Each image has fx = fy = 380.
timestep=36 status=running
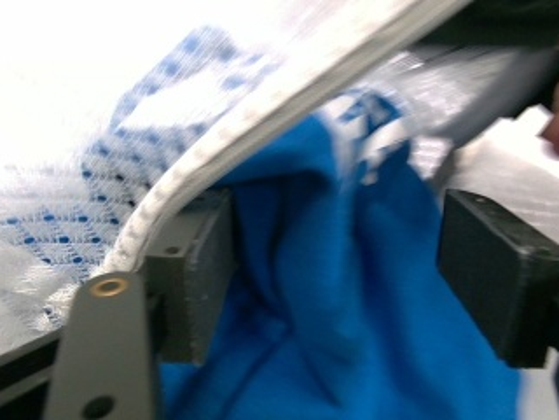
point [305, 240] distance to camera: 12.1 cm.
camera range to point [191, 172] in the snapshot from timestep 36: 8.6 cm.
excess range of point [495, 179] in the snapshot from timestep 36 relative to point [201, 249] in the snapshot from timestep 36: 17.6 cm.
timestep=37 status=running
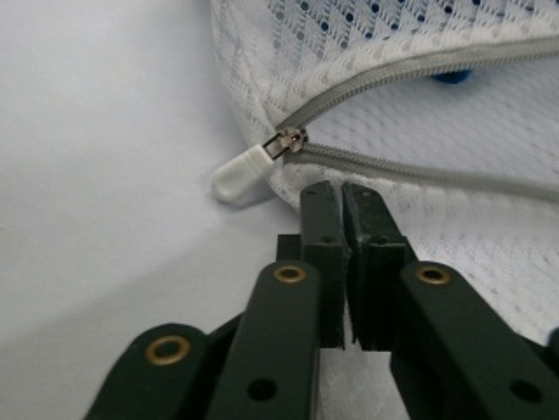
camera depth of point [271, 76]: 14.1 cm.
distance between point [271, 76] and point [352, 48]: 3.3 cm.
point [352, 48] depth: 14.2 cm.
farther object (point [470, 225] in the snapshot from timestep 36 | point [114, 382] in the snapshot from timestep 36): Point [470, 225] in the snapshot from timestep 36.
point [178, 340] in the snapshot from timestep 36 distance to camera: 7.4 cm.
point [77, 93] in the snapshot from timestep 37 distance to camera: 14.4 cm.
